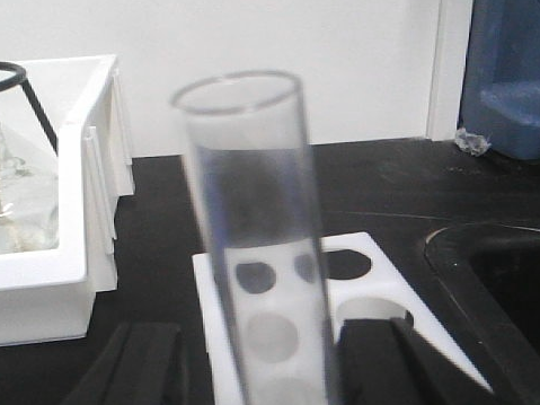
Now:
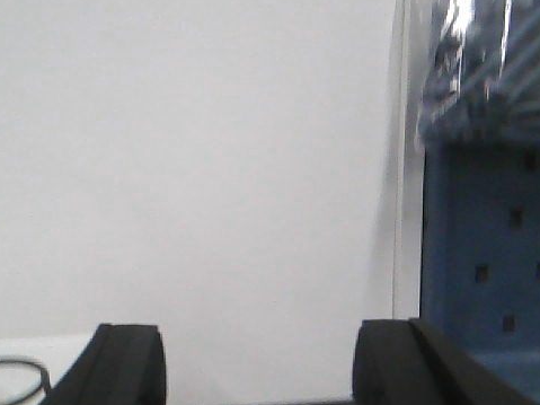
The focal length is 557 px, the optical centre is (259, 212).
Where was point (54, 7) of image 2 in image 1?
out of view
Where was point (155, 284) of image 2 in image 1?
[153, 4]
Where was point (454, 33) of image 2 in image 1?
out of view
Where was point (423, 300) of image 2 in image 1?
[474, 23]
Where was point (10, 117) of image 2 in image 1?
out of view
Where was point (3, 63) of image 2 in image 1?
out of view
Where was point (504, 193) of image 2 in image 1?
out of view
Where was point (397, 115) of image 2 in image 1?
out of view
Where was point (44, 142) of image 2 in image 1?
out of view
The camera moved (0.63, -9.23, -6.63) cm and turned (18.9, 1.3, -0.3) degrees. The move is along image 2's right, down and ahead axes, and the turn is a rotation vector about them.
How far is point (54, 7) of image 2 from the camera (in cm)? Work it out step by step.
In image 1: out of view, so can't triangulate
Depth by eye ≈ 54.1 cm
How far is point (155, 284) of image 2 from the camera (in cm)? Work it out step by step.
In image 1: (153, 4)
Lens distortion: small
With the camera's turn undone = (153, 4) rotated by (-18.9, -1.3, 0.3) degrees = (147, 196)
Parallax in y = 196 - 284 = -88 px
Pixels from centre = 196 - 212 = -16 px
Depth = (focal length · move down - pixels from centre · move ahead) / parallax = (557 · (-9.23) - (-16) · (-6.63)) / (-88) = (-5141.11 - 106.08) / (-88) = -5247.19 / (-88) = 59.6 cm
